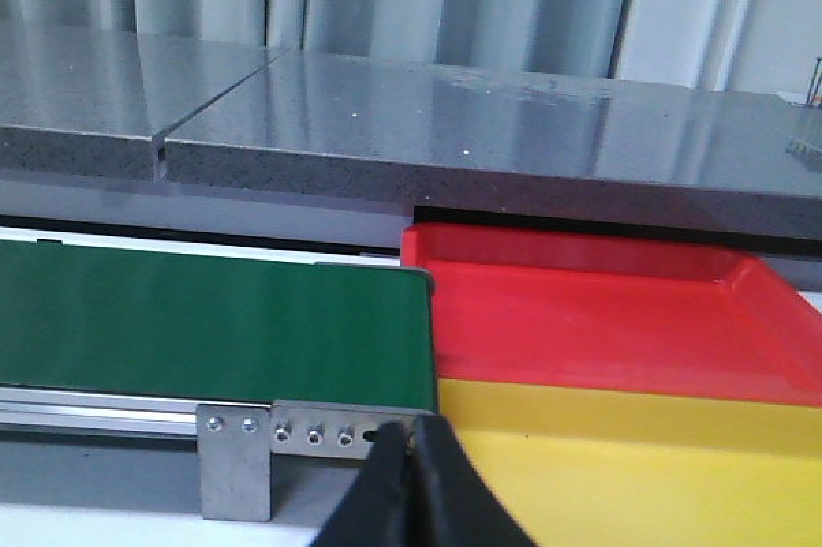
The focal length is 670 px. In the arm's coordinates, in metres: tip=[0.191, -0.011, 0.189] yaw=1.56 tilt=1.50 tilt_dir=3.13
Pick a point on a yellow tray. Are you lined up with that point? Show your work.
Yellow tray: pixel (698, 512)
Spot straight below the gripper: below the image
Offset right in the image ≈ 0.162 m
Offset up in the image ≈ 0.187 m
Image right, in the arm's axes = (cos(yaw), sin(yaw)) = (cos(1.56), sin(1.56)) = (0.011, 1.000)
Image up, in the arm's axes = (-sin(yaw), cos(yaw)) = (-1.000, 0.011)
Move = offset right × image right + offset up × image up = 0.162 × (0.011, 1.000) + 0.187 × (-1.000, 0.011) = (-0.185, 0.164) m
Goal = tip + move = (0.191, -0.011) + (-0.185, 0.164) = (0.006, 0.153) m
Length of the move = √((-0.185)² + 0.164²) = 0.247 m
Lined up (within 0.02 m)? 0.247 ≥ 0.02, so no
